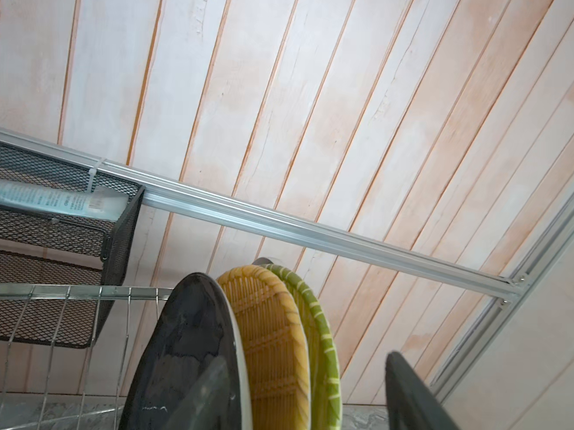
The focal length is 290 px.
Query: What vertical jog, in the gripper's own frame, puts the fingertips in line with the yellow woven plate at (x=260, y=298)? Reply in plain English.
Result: The gripper should go 6.3 cm down.
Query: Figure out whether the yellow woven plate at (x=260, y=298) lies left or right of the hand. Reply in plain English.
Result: Left, judging by the image.
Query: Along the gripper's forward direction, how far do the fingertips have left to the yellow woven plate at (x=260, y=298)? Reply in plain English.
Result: It's 9.3 cm.
